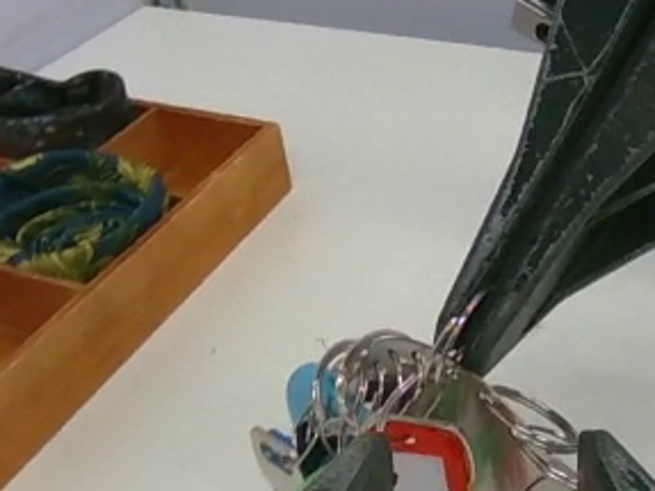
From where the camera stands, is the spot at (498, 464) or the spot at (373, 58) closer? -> The closer one is the spot at (498, 464).
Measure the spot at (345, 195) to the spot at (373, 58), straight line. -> I'd say 7.9 inches.
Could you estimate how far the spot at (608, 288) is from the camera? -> 18.5 inches.
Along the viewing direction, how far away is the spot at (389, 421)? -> Around 7.2 inches.
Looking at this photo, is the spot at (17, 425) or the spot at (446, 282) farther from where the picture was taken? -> The spot at (446, 282) is the more distant one.
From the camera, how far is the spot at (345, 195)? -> Maybe 23.0 inches.
